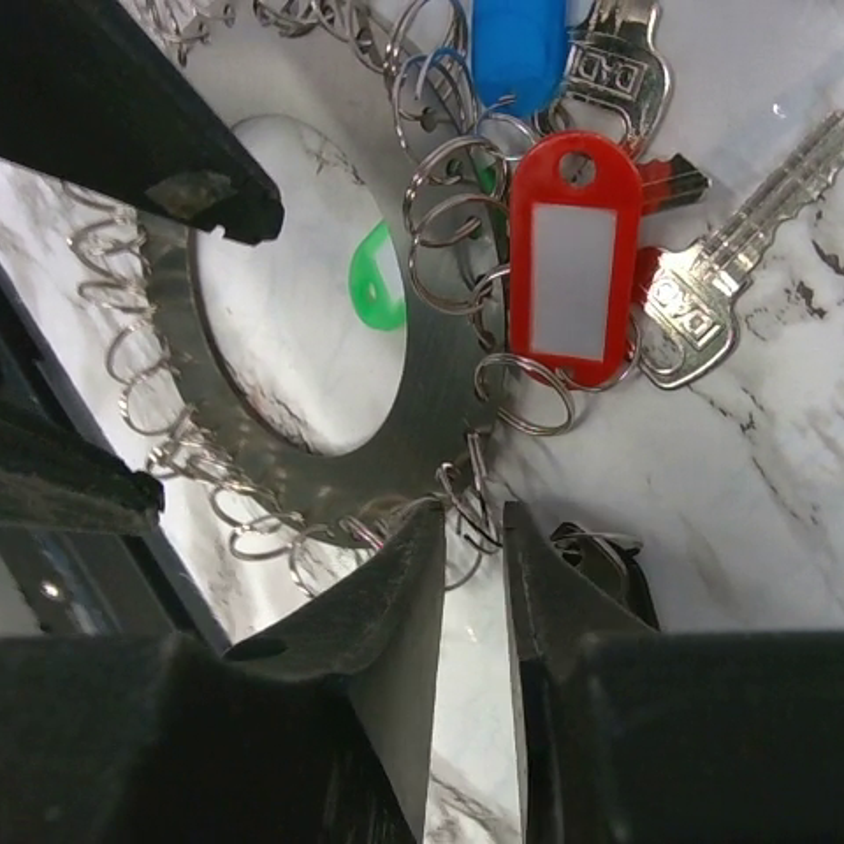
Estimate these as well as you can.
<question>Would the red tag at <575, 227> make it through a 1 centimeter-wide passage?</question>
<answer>no</answer>
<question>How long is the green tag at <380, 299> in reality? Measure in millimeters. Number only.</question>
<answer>22</answer>
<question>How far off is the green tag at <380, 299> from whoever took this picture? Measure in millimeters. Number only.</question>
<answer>163</answer>
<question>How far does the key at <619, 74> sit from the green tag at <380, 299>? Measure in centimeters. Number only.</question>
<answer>7.3</answer>
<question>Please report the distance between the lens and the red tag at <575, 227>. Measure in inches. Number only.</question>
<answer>4.6</answer>
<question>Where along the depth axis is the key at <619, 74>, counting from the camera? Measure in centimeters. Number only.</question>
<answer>11.9</answer>
